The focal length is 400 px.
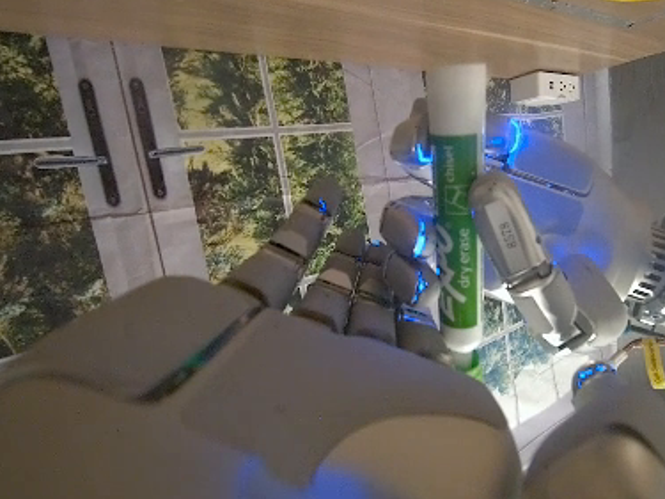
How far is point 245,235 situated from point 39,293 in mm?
209

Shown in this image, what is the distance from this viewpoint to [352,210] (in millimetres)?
617

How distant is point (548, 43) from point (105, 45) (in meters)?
0.566

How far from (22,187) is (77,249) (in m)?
0.072

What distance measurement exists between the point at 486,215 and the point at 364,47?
0.479 meters

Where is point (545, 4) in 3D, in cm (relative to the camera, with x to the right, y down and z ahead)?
(24.2, -25.9, 41.1)

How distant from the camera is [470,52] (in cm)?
56.5

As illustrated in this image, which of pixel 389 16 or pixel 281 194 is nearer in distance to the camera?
pixel 389 16

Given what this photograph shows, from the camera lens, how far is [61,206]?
485 mm

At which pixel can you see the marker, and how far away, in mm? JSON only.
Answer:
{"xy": [458, 217], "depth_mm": 123}

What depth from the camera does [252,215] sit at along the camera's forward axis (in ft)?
1.840

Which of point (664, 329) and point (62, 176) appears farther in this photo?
point (62, 176)

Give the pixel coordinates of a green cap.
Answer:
[472,368]

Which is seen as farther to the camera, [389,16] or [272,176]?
[272,176]

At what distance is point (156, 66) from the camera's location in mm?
508

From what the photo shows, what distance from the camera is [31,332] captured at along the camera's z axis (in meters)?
0.486

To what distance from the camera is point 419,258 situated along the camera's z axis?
0.135 metres

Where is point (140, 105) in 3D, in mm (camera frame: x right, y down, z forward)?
(-209, -151, 504)

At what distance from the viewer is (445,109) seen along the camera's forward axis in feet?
0.377
